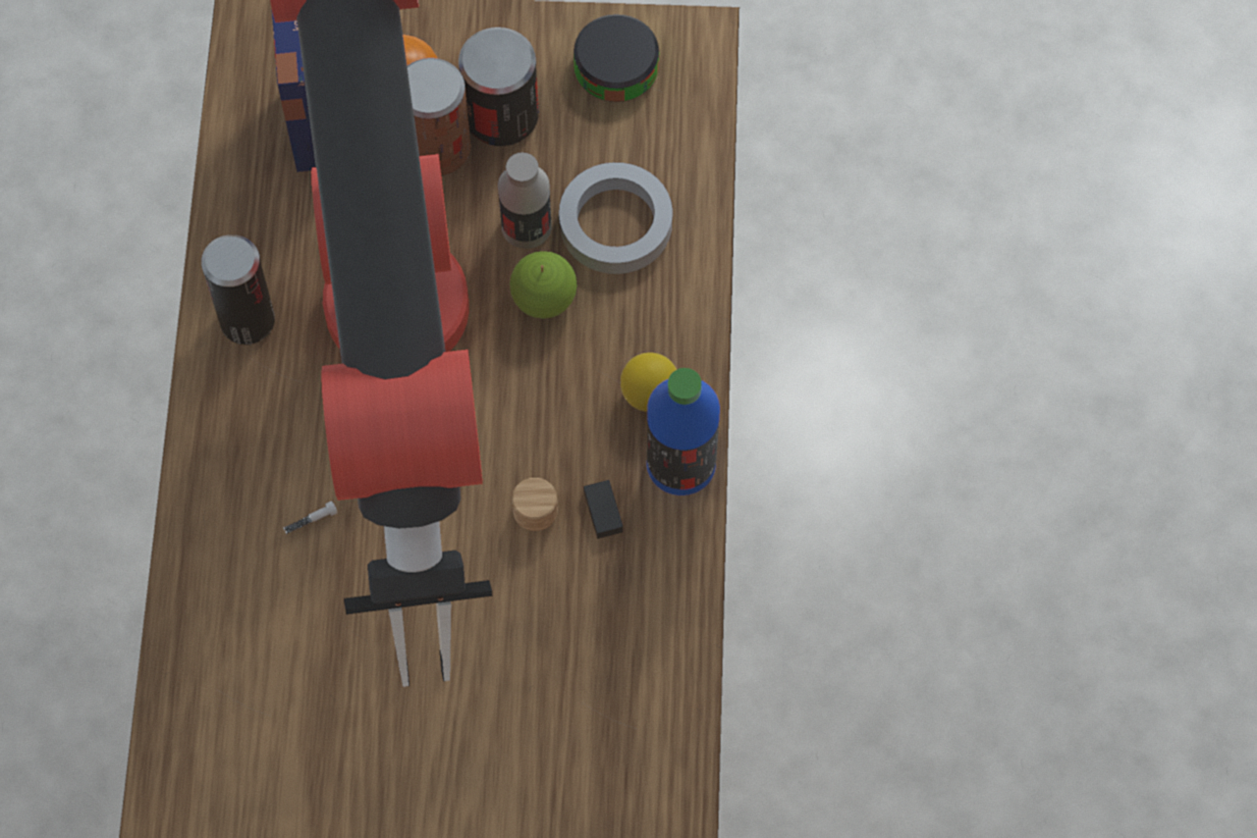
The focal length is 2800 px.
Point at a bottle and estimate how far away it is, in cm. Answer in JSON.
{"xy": [524, 202], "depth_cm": 264.4}
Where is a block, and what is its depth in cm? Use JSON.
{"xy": [603, 508], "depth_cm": 260.0}
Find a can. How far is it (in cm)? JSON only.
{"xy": [239, 289], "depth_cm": 257.3}
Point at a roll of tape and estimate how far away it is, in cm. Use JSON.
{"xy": [609, 182], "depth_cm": 273.6}
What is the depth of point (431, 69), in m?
2.666
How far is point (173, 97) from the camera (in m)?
3.621
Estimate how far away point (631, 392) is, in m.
2.618
